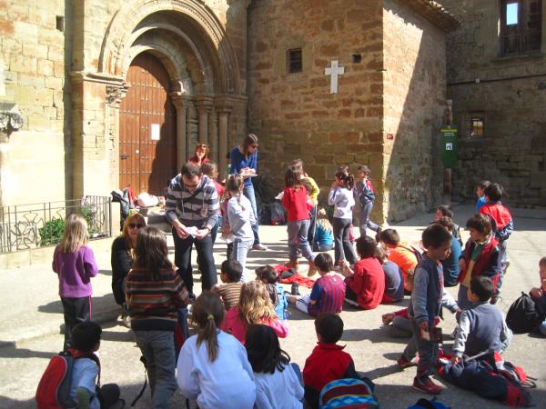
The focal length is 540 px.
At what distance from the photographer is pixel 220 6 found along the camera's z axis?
39.4 feet

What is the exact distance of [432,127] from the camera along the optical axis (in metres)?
13.7

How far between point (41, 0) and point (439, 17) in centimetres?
907

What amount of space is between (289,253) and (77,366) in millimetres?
4153

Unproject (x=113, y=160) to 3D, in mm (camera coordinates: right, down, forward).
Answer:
(-3023, -835, 10250)

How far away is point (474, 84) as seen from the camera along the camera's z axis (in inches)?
615

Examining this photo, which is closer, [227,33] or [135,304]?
[135,304]

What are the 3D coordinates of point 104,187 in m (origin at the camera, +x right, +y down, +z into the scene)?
(-3.04, -0.30, 9.75)

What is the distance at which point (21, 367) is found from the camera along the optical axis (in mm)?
4289

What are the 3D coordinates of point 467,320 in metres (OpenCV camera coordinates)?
(1.49, 0.89, 4.16)

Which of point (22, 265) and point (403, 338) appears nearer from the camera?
point (403, 338)

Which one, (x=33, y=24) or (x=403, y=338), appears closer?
(x=403, y=338)

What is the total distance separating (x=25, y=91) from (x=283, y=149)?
5.67 meters

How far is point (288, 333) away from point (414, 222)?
7447mm

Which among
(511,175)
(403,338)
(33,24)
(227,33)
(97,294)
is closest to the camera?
(403,338)

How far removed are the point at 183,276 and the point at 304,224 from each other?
2226mm

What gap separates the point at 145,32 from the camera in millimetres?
10766

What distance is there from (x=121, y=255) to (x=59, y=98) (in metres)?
5.33

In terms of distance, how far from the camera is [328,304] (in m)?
5.37

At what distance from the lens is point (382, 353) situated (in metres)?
4.70

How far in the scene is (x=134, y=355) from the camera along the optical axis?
456 cm

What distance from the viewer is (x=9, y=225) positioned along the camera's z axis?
719 centimetres

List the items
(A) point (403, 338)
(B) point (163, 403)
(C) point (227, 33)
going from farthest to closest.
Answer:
(C) point (227, 33) → (A) point (403, 338) → (B) point (163, 403)
